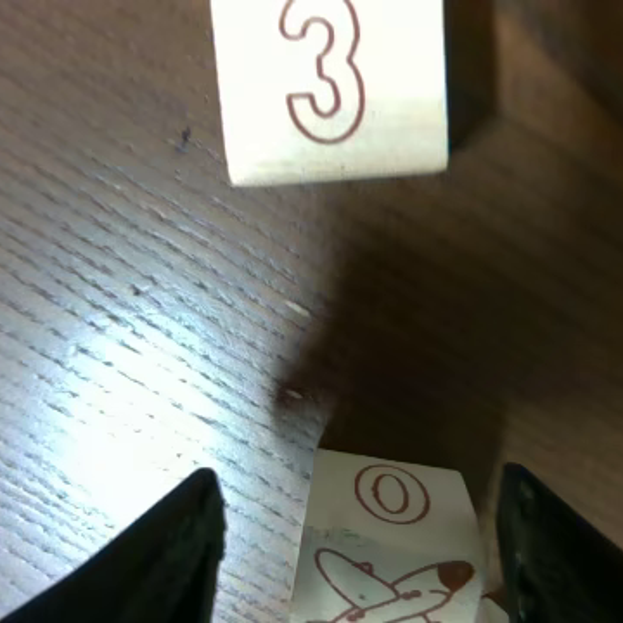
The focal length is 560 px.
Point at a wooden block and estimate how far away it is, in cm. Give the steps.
Pixel: (329, 63)
Endpoints: (220, 93), (443, 84)
Apparent span = √((443 − 220)² + (93 − 84)²) = 223 px
Real span ≈ 2.9 cm
Depth = focal length × real span / apparent span = 560 × 2.9 / 223 = 7.3 cm
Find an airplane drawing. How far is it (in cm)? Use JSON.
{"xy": [379, 596], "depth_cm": 9.1}
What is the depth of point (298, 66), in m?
0.073
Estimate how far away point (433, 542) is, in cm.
9.6
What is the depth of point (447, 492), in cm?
11.1
